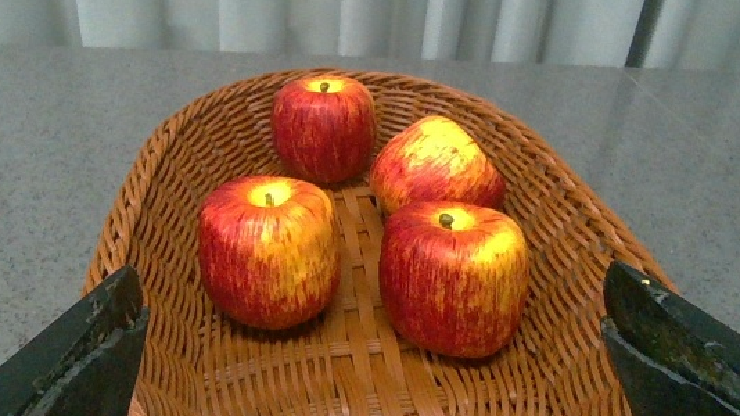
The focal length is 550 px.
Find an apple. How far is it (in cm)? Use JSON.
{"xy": [453, 268], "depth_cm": 22.7}
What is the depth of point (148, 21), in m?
0.664
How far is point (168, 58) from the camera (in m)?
0.634
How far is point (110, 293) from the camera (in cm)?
8.6
